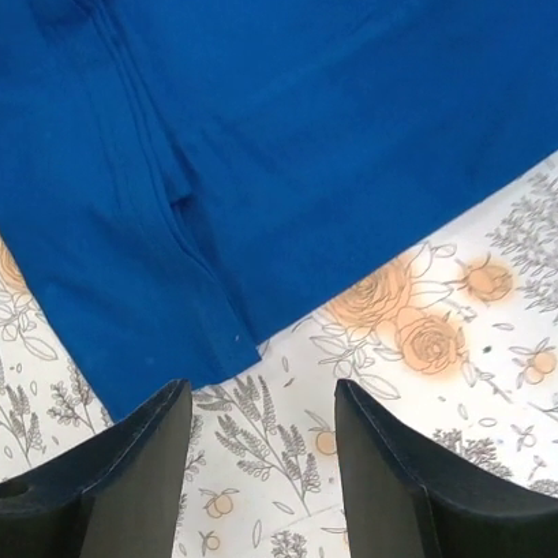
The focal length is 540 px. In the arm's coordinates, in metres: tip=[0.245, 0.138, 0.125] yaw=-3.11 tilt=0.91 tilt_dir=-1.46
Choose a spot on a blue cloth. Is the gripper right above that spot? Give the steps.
Blue cloth: pixel (194, 164)
Going straight down, the gripper lands at: (289, 371)
Error right in the image ≈ -0.044 m
Error up in the image ≈ 0.099 m
Image right, in the arm's axes = (cos(yaw), sin(yaw)) = (cos(-3.11), sin(-3.11)) = (-1.000, -0.032)
Image up, in the arm's axes = (-sin(yaw), cos(yaw)) = (0.032, -1.000)
Move = error right × image right + error up × image up = -0.044 × (-1.000, -0.032) + 0.099 × (0.032, -1.000) = (0.047, -0.098) m
Goal = tip + move = (0.245, 0.138) + (0.047, -0.098) = (0.292, 0.040) m
Distance to move = √(0.047² + (-0.098)²) = 0.109 m
Lined up (within 0.02 m)? 0.109 ≥ 0.02, so no
